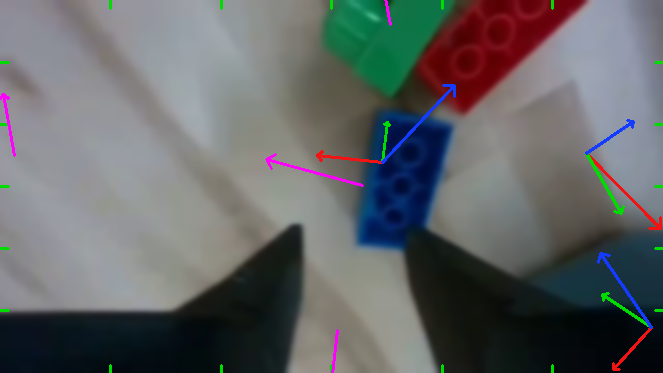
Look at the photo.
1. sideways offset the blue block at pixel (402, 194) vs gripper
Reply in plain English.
The side offset from the fingertips to the blue block at pixel (402, 194) works out to 2.4 cm to the right.
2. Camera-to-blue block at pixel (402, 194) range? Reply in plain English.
In this image, the depth of the blue block at pixel (402, 194) is roughly 16.0 cm.
